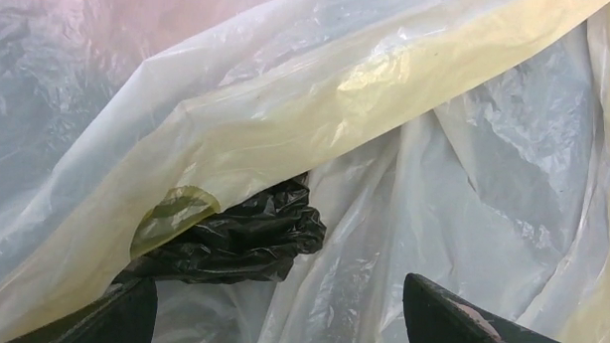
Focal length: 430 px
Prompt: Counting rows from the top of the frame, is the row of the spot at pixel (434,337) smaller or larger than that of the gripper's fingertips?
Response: larger

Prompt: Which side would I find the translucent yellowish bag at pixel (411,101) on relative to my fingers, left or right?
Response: right

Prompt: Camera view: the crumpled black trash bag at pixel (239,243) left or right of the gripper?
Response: left

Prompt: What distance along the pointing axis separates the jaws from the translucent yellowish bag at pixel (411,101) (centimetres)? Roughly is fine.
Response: approx. 5 cm

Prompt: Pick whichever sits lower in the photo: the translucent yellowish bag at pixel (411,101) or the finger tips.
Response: the finger tips

